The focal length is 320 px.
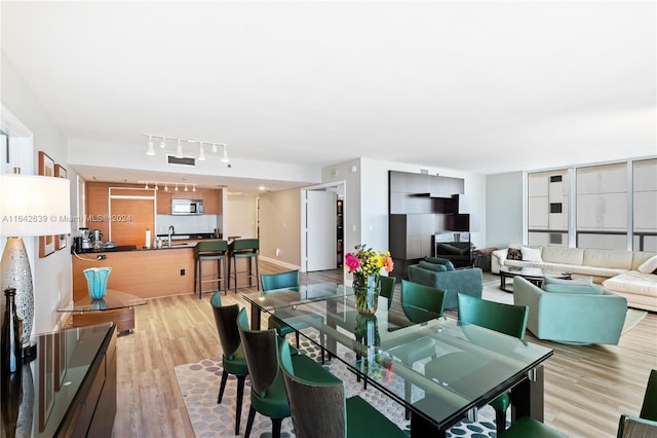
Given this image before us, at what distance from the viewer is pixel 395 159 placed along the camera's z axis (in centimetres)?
666

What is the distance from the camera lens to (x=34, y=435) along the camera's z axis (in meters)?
1.04

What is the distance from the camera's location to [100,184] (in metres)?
6.99

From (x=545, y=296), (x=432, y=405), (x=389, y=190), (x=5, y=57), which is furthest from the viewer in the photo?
(x=389, y=190)

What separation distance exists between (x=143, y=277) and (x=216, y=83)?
4.00 metres

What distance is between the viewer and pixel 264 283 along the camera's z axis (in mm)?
3287

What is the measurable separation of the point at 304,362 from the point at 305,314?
0.50 m

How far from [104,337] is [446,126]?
13.7 feet

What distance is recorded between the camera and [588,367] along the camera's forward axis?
301cm

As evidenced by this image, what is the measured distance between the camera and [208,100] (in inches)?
125

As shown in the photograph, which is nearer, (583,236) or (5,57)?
(5,57)

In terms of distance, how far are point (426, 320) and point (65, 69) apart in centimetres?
343

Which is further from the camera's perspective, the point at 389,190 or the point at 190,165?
the point at 389,190

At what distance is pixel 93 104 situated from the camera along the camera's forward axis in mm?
3275

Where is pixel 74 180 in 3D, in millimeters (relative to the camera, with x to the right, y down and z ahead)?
(-4257, -645, 5301)

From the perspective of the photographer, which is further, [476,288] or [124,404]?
[476,288]

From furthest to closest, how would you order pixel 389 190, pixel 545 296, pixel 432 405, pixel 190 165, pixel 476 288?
pixel 389 190
pixel 190 165
pixel 476 288
pixel 545 296
pixel 432 405

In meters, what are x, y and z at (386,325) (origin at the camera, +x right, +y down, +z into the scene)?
(0.42, 0.76, 2.28)

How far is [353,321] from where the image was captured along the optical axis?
2.39 m

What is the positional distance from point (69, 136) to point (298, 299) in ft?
14.2

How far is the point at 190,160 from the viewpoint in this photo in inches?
226

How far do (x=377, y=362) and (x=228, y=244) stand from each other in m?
4.82

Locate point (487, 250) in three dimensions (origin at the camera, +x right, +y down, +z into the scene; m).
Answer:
(4.15, 0.82, 8.28)
